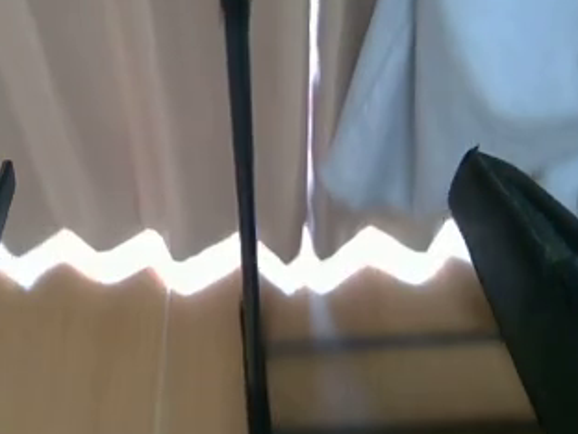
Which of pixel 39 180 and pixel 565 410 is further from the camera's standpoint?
pixel 39 180

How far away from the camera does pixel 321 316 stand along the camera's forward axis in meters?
1.20

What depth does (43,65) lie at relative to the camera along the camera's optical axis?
0.89m

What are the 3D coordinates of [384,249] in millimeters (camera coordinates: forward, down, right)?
(1291, 64, 185)

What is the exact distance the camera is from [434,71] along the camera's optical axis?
72.7 centimetres

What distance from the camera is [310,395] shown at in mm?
1098

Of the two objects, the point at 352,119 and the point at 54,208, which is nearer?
the point at 352,119

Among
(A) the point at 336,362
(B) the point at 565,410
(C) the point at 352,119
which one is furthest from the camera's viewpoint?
(A) the point at 336,362

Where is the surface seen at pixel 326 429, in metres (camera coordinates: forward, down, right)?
(1.064, 0.357, 0.059)

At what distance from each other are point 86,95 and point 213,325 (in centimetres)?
51.5

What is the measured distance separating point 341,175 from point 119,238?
1.750 feet

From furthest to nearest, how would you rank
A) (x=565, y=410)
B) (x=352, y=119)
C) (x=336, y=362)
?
(x=336, y=362) → (x=352, y=119) → (x=565, y=410)

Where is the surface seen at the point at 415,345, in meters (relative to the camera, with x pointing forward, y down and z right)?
(1.160, 0.231, 0.221)

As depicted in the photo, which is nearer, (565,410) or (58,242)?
(565,410)

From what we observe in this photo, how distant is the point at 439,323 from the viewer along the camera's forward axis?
3.905ft

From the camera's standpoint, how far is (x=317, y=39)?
87.3 cm

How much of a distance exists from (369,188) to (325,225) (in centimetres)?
25.5

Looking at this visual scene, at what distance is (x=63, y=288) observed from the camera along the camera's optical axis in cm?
125.9

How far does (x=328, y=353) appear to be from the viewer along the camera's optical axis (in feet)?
3.77

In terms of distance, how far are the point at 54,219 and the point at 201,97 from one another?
1.491 feet

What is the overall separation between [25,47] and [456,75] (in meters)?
0.60

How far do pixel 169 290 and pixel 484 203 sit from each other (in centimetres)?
114.4

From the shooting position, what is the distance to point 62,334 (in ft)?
3.90
